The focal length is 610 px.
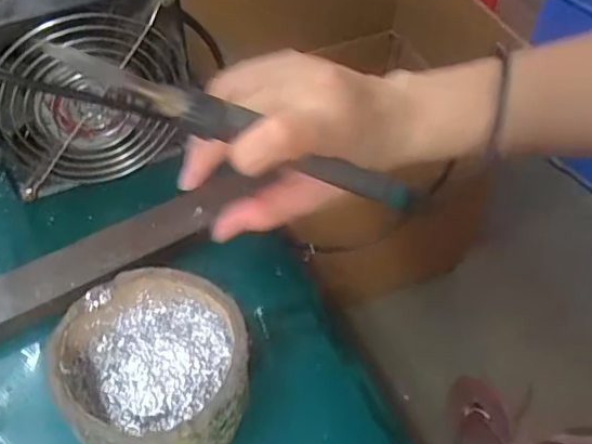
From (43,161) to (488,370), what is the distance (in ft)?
3.06

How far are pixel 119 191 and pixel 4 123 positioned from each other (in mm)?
80

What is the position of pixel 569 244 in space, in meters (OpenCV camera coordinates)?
(0.495, 0.042, 1.158)

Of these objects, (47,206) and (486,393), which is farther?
(486,393)

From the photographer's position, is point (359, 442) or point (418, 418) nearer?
point (359, 442)

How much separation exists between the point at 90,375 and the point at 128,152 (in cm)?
14.1

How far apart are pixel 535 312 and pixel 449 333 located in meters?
0.17

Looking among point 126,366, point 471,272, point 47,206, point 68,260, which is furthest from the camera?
point 471,272

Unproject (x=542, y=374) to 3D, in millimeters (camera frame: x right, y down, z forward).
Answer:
(430, 269, 1104)

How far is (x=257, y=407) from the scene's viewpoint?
296mm

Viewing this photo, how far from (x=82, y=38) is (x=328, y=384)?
0.22 m

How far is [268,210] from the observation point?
0.31m

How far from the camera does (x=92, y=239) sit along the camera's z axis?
33.7cm

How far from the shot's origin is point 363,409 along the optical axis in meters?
0.30

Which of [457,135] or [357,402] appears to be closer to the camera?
[357,402]

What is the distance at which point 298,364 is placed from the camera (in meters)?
0.31

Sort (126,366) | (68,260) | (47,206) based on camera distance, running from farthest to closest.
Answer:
(47,206) → (68,260) → (126,366)

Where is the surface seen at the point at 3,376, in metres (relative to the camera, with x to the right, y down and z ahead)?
(-0.148, 0.078, 0.293)

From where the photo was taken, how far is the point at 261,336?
319 millimetres

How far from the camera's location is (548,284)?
3.788 feet

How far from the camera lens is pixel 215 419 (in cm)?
25.1

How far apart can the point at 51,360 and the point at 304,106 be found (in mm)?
161

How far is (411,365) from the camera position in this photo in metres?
1.06
